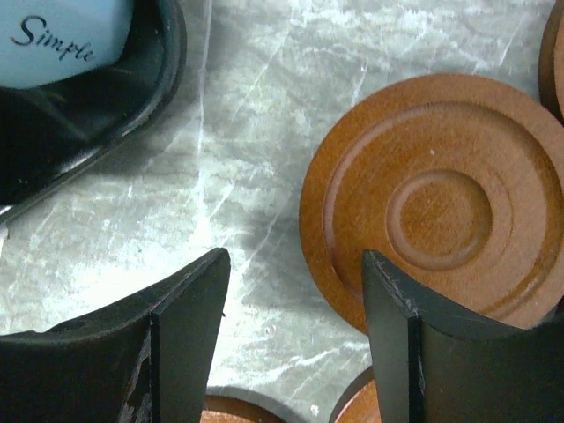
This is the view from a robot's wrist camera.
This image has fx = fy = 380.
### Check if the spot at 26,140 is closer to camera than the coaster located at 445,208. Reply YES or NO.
NO.

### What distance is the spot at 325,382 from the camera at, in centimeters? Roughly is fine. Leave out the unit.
17

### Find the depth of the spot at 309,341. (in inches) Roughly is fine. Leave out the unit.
7

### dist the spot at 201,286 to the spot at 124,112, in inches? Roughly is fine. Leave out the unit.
4

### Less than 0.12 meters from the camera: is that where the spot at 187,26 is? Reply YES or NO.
NO.

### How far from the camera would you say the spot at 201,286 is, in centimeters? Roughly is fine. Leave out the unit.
12

